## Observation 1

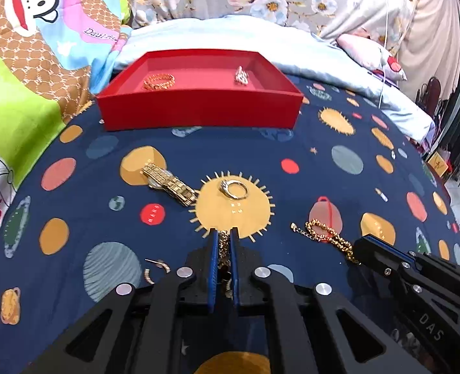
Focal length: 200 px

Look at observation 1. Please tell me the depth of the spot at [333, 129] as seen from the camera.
Roughly 10.1 inches
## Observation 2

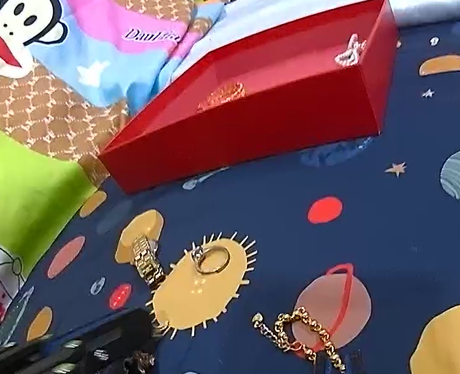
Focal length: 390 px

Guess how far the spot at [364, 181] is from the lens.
Roughly 7.9 inches
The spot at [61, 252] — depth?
Roughly 14.1 inches
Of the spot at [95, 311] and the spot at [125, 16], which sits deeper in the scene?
The spot at [125, 16]
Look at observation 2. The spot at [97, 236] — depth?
Roughly 13.0 inches
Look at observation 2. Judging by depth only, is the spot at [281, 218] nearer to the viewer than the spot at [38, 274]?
Yes
